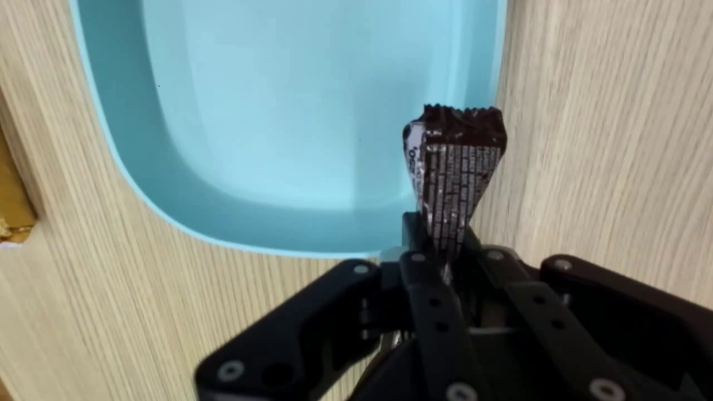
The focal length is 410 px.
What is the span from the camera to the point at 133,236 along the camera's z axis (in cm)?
26.6

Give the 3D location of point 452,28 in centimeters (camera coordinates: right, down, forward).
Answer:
(4.3, -7.9, 19.0)

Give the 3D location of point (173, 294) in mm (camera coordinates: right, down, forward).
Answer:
(-131, 69, 284)

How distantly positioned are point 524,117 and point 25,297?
0.363 meters

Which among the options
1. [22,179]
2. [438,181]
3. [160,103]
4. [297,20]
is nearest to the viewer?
[438,181]

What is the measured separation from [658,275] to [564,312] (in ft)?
0.639

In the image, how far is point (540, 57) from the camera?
194mm

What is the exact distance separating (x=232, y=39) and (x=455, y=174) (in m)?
0.139

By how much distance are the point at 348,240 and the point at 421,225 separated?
87 millimetres

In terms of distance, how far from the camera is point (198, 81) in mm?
215

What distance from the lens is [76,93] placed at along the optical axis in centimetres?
22.7

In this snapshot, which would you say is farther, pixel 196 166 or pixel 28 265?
pixel 28 265

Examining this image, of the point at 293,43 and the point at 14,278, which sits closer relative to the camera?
the point at 293,43

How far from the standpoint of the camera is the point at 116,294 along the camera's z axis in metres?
0.290

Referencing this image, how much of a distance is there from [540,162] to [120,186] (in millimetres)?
246

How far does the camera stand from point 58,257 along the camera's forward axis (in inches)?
11.06

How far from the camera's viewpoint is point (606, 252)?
23.4 cm

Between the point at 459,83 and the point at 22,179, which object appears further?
the point at 22,179

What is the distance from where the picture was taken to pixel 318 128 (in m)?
0.219

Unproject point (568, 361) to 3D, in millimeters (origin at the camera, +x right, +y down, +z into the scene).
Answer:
(39, 31, 76)

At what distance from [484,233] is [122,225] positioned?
0.228 metres

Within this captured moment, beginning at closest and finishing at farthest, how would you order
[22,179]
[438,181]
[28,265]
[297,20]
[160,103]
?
[438,181] → [297,20] → [160,103] → [22,179] → [28,265]

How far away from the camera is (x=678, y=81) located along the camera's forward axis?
0.192m
